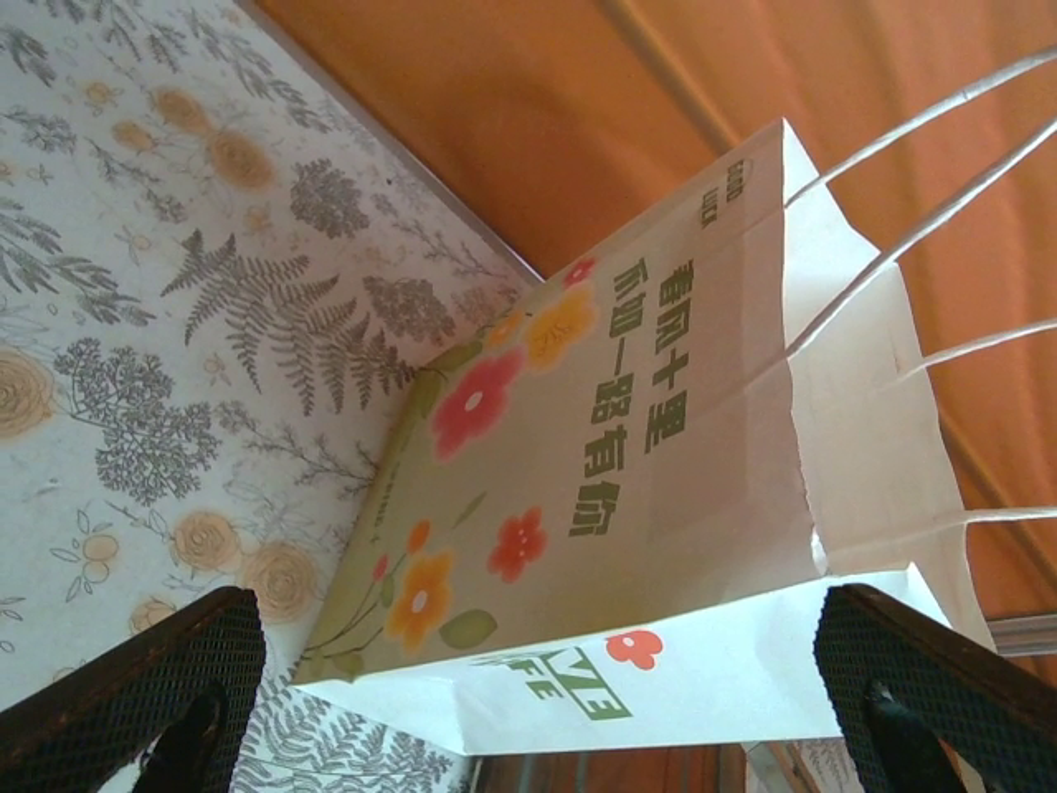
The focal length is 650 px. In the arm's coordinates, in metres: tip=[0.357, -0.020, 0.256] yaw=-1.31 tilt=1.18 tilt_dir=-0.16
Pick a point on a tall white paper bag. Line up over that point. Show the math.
Tall white paper bag: pixel (661, 496)
Going straight down, the gripper lands at: (94, 718)
Offset right in the image ≈ 0.081 m
Offset up in the image ≈ 0.052 m
Image right, in the arm's axes = (cos(yaw), sin(yaw)) = (cos(-1.31), sin(-1.31)) = (0.258, -0.966)
Image up, in the arm's axes = (-sin(yaw), cos(yaw)) = (0.966, 0.258)
Move = offset right × image right + offset up × image up = 0.081 × (0.258, -0.966) + 0.052 × (0.966, 0.258) = (0.071, -0.065) m
Goal = tip + move = (0.357, -0.020) + (0.071, -0.065) = (0.428, -0.085) m
Length of the move = √(0.071² + (-0.065)²) = 0.096 m
Lined up before the move (within 0.02 m)? 0.096 ≥ 0.02, so no
